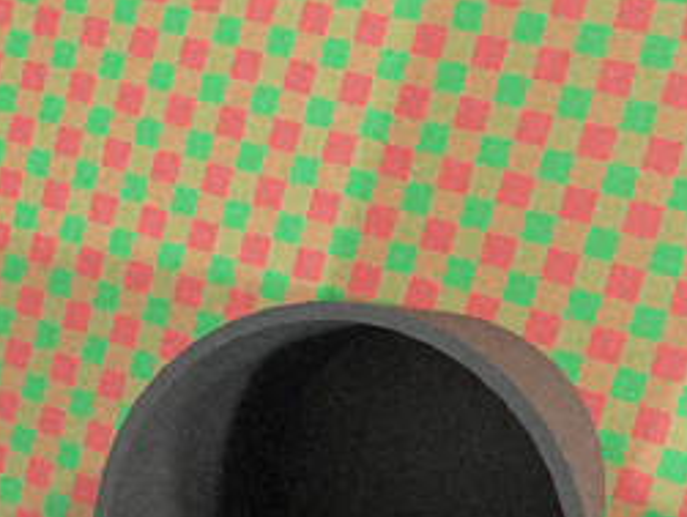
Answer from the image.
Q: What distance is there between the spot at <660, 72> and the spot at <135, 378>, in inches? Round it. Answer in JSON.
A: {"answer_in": 6}
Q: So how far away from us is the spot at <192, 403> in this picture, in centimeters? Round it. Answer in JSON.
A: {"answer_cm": 20}
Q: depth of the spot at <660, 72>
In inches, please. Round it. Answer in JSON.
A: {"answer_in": 10}
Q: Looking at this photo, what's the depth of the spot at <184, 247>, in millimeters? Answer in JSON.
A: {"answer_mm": 289}
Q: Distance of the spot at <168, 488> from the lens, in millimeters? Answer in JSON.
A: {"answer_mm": 206}
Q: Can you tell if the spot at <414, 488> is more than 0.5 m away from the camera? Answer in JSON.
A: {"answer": false}
